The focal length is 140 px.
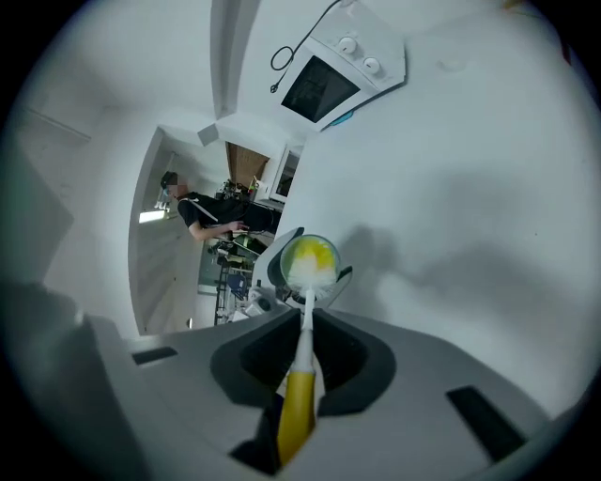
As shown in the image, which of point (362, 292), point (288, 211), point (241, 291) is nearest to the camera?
point (362, 292)

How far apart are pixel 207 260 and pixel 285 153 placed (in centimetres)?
439.0

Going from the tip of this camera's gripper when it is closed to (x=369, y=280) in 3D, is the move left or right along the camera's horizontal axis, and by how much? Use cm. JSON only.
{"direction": "right", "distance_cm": 12.6}

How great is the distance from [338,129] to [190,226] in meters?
1.368

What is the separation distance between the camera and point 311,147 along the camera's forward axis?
0.614 metres

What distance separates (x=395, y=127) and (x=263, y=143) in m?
1.465

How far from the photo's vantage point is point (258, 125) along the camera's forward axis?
117.9 cm

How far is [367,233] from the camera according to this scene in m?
0.271

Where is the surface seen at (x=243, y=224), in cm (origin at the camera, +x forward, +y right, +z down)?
(132.2, -60.5, -13.9)

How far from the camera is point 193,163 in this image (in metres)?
2.835

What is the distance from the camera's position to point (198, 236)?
109.7 cm

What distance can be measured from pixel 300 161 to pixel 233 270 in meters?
4.159

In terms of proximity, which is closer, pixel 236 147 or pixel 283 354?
pixel 283 354

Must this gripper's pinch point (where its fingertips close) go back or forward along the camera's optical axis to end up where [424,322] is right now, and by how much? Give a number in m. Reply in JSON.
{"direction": "forward", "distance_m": 0.040}

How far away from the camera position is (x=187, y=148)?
196.2cm

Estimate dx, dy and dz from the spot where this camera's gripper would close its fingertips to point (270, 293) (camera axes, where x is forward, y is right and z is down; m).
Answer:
(0.074, -0.039, 0.022)

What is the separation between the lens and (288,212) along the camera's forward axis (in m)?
0.656

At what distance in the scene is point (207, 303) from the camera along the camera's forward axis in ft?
12.997

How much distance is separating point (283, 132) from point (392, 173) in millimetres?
1504

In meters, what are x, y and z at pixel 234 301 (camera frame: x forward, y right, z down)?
(2.459, -1.381, 1.223)

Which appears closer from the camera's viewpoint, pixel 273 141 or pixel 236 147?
pixel 273 141

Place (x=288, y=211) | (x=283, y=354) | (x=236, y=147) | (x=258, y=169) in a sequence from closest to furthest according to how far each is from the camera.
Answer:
(x=283, y=354) < (x=288, y=211) < (x=236, y=147) < (x=258, y=169)

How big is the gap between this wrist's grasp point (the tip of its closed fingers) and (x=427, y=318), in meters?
0.191

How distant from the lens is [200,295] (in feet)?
12.889

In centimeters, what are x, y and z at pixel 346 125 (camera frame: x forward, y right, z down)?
(39.8, 14.1, -38.4)

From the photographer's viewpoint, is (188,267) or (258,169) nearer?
(258,169)

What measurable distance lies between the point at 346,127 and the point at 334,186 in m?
0.233
